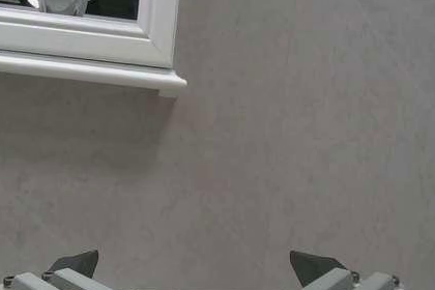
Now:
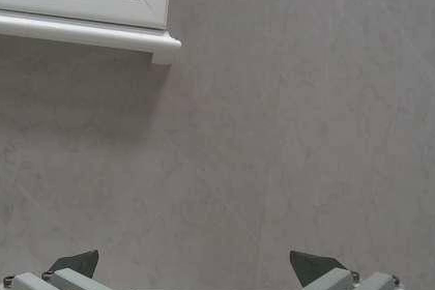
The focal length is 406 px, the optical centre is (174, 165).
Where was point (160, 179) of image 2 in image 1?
[166, 207]
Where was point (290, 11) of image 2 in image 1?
[291, 46]
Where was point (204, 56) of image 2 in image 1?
[209, 89]
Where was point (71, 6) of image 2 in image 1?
[83, 48]
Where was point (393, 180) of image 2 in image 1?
[394, 207]
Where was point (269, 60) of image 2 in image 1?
[272, 92]
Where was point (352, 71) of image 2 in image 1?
[352, 102]
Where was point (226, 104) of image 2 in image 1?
[230, 134]
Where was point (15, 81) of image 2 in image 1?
[28, 114]
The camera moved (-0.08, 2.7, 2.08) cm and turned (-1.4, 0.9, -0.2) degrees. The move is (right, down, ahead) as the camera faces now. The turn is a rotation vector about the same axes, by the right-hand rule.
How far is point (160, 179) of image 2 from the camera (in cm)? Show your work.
Same point in image 1: (166, 207)
Lens distortion: small
Corrected for the turn = (166, 207) rotated by (1.4, -0.9, 0.2) degrees = (160, 197)
Shift in y = 197 − 179 = 18 px
Pixels from centre = 197 − 165 = 32 px
Depth = (focal length × move down − pixels from centre × move ahead) ÷ shift = (406 × 2.7 − 32 × 2.08) ÷ 18 = (1096.2 − 66.56) ÷ 18 = 1029.64 ÷ 18 = 57.2 cm
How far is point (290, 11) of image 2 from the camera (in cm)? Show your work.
Same point in image 1: (291, 46)
Lens distortion: small
Corrected for the turn = (291, 46) rotated by (1.4, -0.9, 0.2) degrees = (285, 36)
Shift in y = 36 − 11 = 25 px
Pixels from centre = 36 − 165 = -129 px
Depth = (focal length × move down − pixels from centre × move ahead) ÷ shift = (406 × 2.7 − (-129) × 2.08) ÷ 25 = (1096.2 − (-268.32)) ÷ 25 = 1364.52 ÷ 25 = 54.6 cm
